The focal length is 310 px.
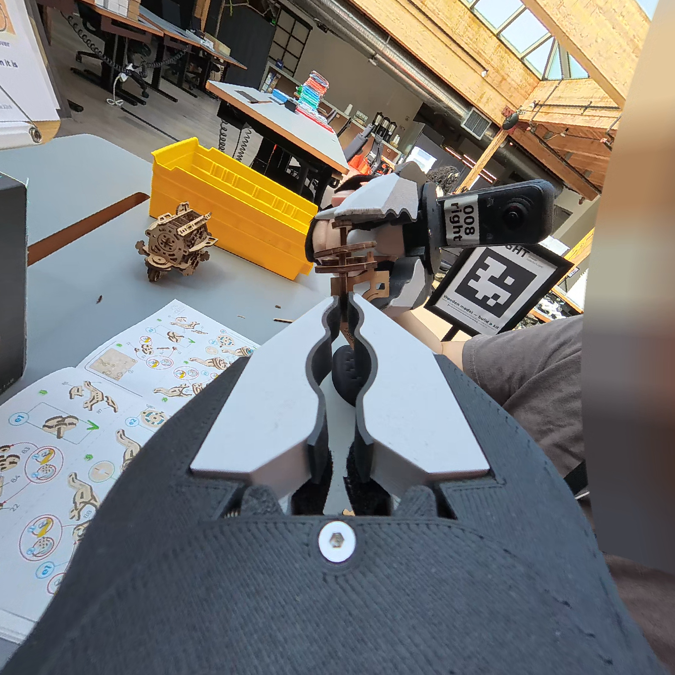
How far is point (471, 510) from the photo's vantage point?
0.059 metres

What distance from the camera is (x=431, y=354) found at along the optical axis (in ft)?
0.313

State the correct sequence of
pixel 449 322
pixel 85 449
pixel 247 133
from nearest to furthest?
pixel 85 449, pixel 449 322, pixel 247 133

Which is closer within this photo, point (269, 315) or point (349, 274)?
point (349, 274)

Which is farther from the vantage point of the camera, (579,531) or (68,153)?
(68,153)

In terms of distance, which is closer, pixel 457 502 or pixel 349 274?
pixel 457 502

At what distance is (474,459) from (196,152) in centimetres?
76.4

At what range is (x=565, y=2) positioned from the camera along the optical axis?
3.124 metres

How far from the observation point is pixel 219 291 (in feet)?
1.558

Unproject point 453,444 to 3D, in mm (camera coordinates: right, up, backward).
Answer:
(26, -24, -70)

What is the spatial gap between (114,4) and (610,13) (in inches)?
192.97

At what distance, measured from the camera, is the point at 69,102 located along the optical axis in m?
2.453

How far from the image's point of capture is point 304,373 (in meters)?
0.090

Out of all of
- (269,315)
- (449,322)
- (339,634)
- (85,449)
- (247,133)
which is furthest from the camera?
(247,133)

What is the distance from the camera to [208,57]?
4863 millimetres

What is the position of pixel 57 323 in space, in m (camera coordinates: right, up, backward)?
(-0.272, 0.015, -0.312)

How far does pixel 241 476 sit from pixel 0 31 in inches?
16.14

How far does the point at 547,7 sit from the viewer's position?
10.313 ft

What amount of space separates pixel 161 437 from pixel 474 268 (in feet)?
3.016

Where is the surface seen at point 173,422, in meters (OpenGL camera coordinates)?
(-0.039, -0.020, -0.077)

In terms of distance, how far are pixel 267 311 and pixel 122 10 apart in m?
3.433

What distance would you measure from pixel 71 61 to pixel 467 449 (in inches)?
199.76

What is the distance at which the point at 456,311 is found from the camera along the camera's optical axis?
931mm
